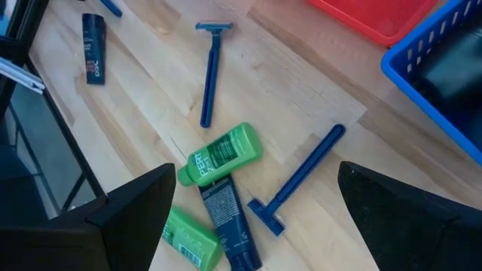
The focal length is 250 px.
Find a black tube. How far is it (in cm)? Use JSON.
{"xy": [229, 221], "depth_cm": 23.9}
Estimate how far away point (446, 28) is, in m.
0.146
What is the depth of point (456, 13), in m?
0.141
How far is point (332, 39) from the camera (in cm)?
21.5
